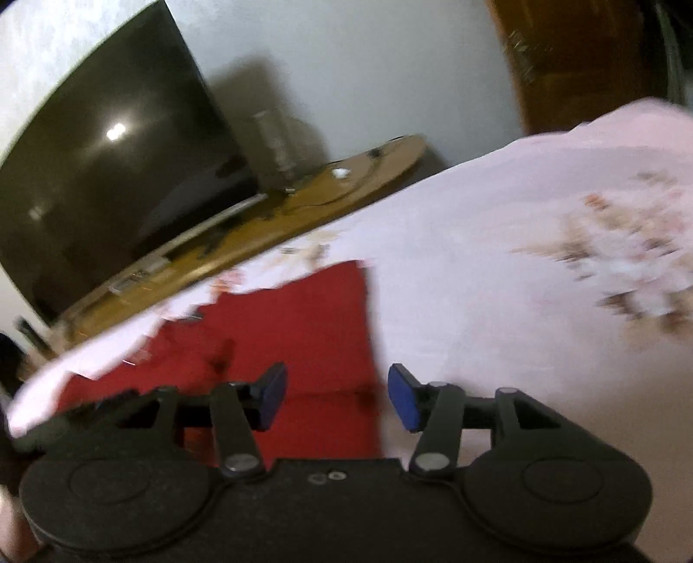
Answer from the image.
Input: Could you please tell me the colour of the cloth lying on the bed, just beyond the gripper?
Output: The cloth is red.
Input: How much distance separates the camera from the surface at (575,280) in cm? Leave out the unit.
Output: 21.4
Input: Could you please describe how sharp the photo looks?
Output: Rather soft and blurry.
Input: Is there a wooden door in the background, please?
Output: Yes, there is a brown wooden door at the top right.
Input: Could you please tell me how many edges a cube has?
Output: Twelve edges.
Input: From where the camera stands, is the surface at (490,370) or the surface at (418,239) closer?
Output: surface at (490,370)
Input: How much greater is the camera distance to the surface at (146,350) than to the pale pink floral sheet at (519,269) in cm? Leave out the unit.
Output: 15.0
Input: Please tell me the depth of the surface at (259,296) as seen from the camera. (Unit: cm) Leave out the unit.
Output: 37.1
